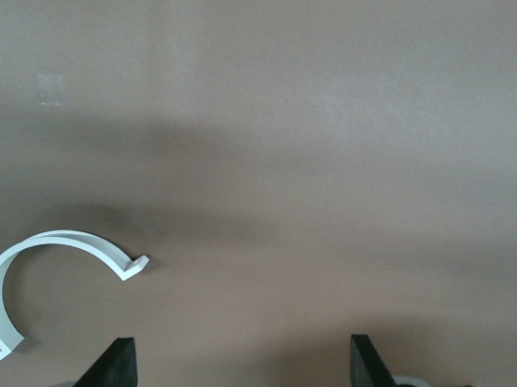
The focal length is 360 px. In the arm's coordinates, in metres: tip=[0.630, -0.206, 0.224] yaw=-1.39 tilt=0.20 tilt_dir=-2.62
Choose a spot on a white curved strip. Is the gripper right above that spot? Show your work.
White curved strip: at (2, 332)
Where the gripper would land: (243, 206)
Offset right in the image ≈ -0.260 m
Offset up in the image ≈ -0.122 m
Image right, in the arm's axes = (cos(yaw), sin(yaw)) = (cos(-1.39), sin(-1.39)) = (0.180, -0.984)
Image up, in the arm's axes = (-sin(yaw), cos(yaw)) = (0.984, 0.180)
Move = offset right * image right + offset up * image up = -0.260 * (0.180, -0.984) + (-0.122) * (0.984, 0.180) = (-0.167, 0.234) m
New position = tip + move = (0.630, -0.206) + (-0.167, 0.234) = (0.463, 0.028) m
Distance to move = sqrt((-0.167)^2 + 0.234^2) = 0.287 m
Lined up (within 0.02 m)? 0.287 >= 0.02, so no
